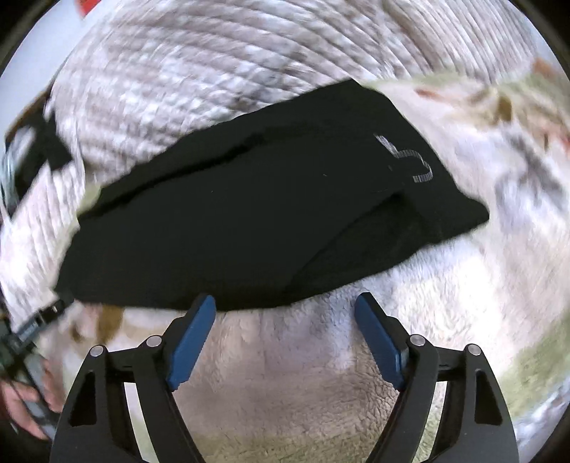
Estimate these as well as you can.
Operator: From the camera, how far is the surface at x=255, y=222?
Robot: 17.7 cm
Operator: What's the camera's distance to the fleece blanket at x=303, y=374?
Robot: 10.6 cm
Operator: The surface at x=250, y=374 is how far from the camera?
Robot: 11.4 cm
